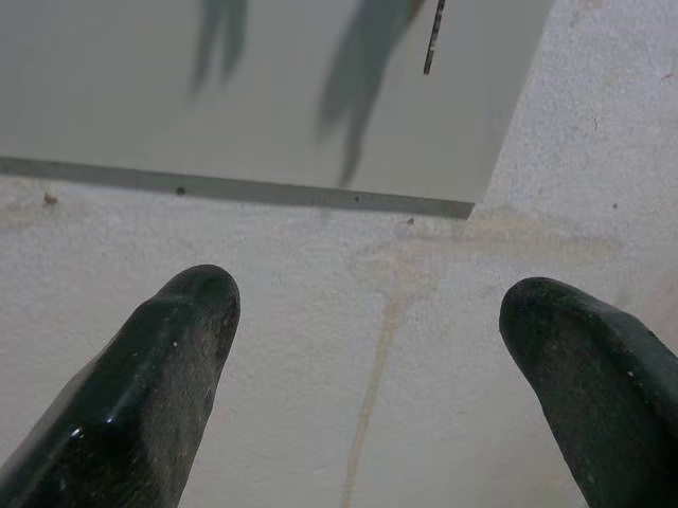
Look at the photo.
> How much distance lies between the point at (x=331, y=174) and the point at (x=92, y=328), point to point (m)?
0.158
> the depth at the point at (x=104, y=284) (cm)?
22.5
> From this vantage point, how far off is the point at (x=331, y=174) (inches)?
8.6
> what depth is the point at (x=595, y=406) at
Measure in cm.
7.1
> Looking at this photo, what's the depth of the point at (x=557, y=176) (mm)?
256
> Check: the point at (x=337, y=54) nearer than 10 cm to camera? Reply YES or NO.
NO
